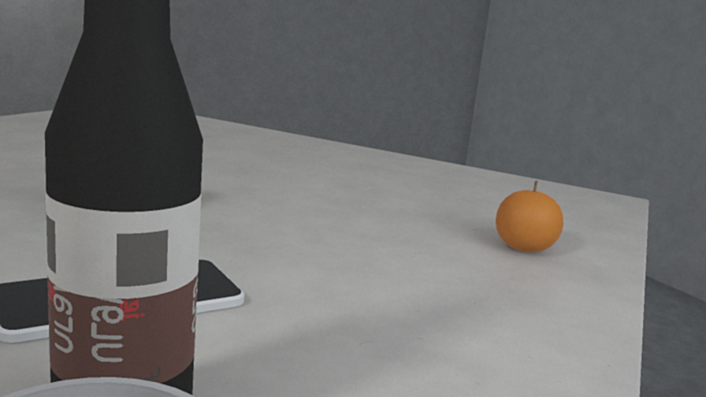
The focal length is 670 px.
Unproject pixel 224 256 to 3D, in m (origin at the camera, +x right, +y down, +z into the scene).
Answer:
(-0.101, 0.045, 0.526)

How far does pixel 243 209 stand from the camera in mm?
648

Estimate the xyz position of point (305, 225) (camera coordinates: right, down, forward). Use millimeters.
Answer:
(-44, 25, 619)

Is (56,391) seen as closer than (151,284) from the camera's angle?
Yes

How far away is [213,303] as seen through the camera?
1.409 feet

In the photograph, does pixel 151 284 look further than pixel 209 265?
No

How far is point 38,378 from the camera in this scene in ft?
1.118

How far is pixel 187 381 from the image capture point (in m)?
0.293

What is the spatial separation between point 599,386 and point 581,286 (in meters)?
0.161

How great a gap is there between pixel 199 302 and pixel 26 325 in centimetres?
9.9

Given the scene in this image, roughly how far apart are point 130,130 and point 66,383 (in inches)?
3.54

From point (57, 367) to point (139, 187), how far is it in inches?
3.43

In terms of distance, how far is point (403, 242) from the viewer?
1.976 ft

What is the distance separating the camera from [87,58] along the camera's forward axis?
0.245 m

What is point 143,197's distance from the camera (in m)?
0.250

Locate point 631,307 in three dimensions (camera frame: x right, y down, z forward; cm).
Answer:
(21.1, 8.3, 51.0)

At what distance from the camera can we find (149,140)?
246 mm

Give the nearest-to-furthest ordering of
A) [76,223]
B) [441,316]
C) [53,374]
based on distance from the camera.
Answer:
[76,223], [53,374], [441,316]

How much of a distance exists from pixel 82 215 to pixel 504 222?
41.8 centimetres

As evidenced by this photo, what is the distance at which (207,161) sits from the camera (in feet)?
2.688

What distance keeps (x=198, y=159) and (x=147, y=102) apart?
32mm

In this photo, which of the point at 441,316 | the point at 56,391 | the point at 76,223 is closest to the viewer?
the point at 56,391

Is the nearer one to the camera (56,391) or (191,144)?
(56,391)
